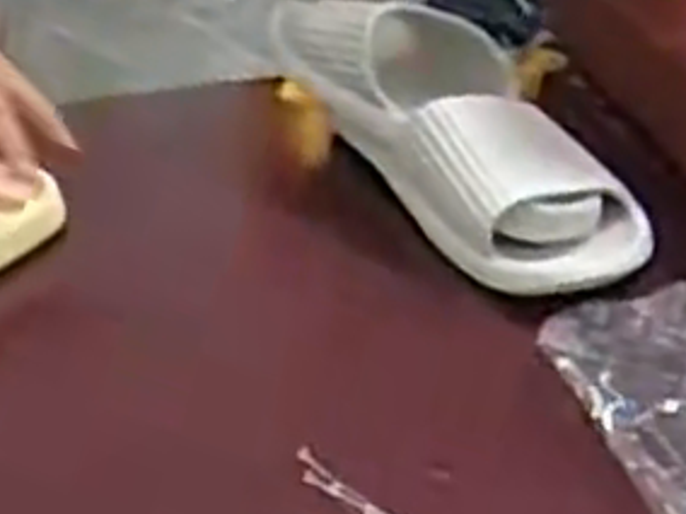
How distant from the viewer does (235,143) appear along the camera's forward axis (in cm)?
94.0

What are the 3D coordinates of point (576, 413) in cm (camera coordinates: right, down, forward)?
(10.7, 7.2, 72.0)

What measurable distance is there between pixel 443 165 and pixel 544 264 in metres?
0.08

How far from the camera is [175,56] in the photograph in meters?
2.68

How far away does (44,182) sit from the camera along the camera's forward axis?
0.90 meters

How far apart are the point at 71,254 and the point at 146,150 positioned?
92 mm

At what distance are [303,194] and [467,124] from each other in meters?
0.11

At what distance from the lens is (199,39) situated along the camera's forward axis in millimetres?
2732

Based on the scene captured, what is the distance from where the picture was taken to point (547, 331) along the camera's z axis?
76.3 centimetres

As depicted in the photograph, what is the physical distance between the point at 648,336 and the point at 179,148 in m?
0.32

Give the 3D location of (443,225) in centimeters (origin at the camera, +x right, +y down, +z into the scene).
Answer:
(5.5, -1.7, 86.1)

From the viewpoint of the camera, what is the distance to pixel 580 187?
871 millimetres

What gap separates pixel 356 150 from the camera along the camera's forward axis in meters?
0.93

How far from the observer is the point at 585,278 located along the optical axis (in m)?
0.83

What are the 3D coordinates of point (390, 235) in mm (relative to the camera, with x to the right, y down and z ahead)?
(27, -12, 882)

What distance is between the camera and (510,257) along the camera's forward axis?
83.7 centimetres

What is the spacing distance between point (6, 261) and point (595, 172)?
32.8cm
